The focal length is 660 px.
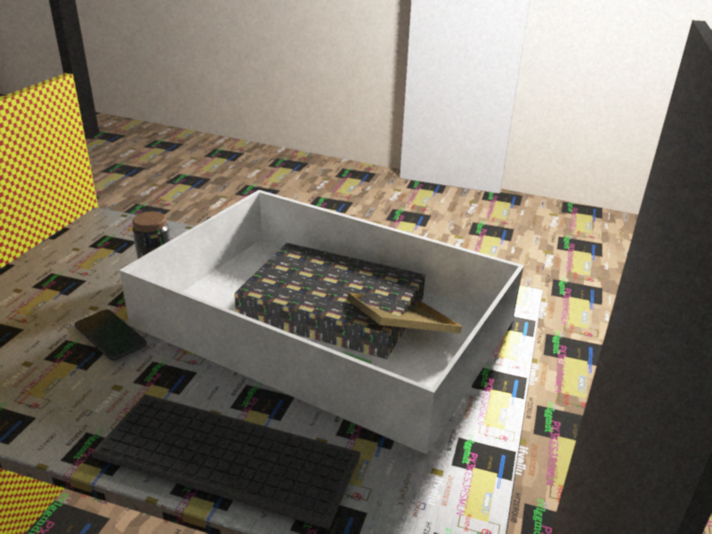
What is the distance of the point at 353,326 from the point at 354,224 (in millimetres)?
285

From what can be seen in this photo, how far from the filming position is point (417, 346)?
1178 mm

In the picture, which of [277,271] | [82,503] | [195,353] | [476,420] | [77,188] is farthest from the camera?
[82,503]

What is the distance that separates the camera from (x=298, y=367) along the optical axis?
3.358 ft

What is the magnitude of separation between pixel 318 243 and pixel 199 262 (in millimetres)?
255

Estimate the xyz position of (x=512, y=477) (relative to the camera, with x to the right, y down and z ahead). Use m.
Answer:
(0.221, 0.298, 0.932)

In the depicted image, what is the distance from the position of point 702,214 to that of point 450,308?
0.596 meters

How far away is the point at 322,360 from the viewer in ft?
3.245

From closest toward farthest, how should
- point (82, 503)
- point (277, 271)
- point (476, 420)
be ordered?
point (476, 420)
point (277, 271)
point (82, 503)

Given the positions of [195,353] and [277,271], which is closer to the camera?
[195,353]

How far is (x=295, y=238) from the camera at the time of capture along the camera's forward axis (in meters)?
1.452

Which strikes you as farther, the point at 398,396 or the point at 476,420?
the point at 476,420

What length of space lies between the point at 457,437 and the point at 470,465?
0.056m

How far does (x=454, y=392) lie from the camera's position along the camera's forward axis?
3.297 feet

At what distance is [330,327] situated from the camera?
3.803ft

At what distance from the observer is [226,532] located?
2.815ft

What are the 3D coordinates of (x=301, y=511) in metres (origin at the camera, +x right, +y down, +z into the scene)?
(-0.071, 0.317, 0.857)

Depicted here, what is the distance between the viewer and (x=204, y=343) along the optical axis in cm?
112.0

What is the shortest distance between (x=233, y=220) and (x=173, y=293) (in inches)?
12.80

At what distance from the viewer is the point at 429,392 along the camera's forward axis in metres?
0.907

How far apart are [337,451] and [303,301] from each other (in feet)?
1.074

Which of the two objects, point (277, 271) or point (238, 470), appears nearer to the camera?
point (238, 470)

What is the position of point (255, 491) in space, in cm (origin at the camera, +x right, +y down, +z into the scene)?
(-13.3, 29.9, 87.8)
